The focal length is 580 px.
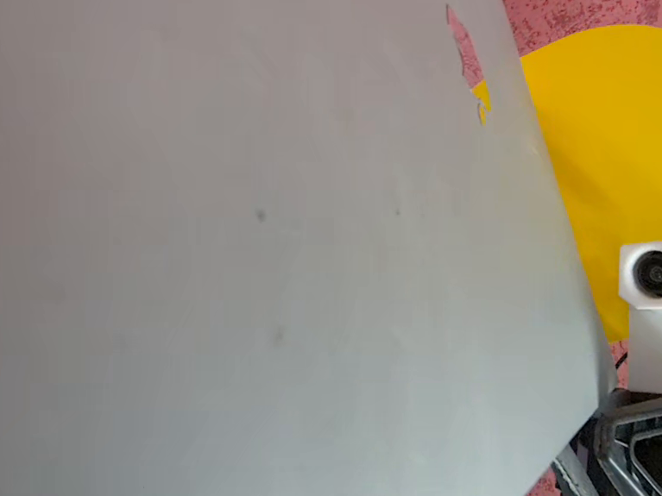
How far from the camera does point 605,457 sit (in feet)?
0.662

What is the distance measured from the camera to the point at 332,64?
0.280 feet

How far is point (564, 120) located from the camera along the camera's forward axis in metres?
0.396

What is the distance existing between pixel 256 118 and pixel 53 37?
0.076 feet

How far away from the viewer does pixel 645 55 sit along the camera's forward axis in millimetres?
371

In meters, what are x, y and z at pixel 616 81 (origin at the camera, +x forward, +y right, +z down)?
(0.379, 0.196, -0.107)

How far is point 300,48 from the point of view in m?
0.078

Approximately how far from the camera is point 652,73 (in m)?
0.368

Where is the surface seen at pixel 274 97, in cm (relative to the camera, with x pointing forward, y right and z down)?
(7.0, -0.6, -1.7)

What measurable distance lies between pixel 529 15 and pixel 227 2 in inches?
19.65

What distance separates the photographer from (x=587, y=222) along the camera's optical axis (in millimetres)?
383

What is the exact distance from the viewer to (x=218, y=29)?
0.209ft

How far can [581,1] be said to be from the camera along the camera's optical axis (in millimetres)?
490

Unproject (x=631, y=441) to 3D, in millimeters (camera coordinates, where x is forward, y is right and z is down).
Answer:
(208, 112, 67)
